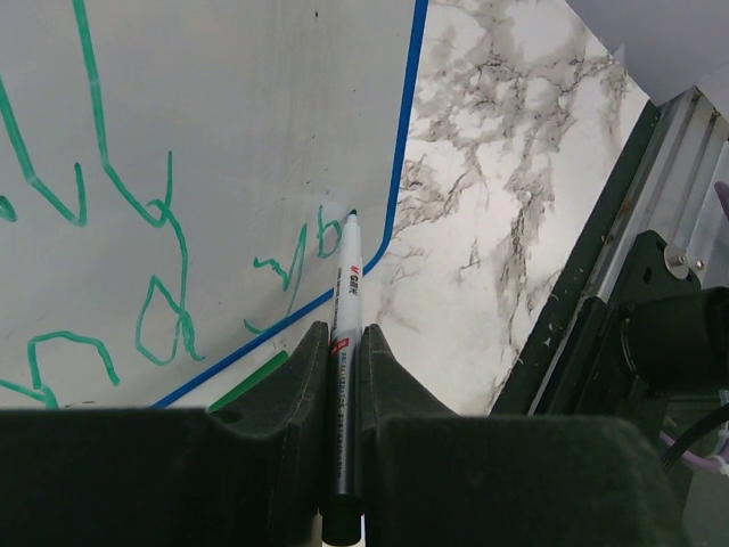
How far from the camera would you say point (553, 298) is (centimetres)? Seen from the camera, point (553, 298) lies at a depth of 30.2 centimetres.
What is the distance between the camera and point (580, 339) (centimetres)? Point (580, 339) has a depth from the camera of 30.6 centimetres.
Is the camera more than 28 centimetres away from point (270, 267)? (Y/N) N
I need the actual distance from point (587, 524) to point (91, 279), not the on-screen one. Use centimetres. From point (587, 524) to point (91, 279) it is 13.1 centimetres.
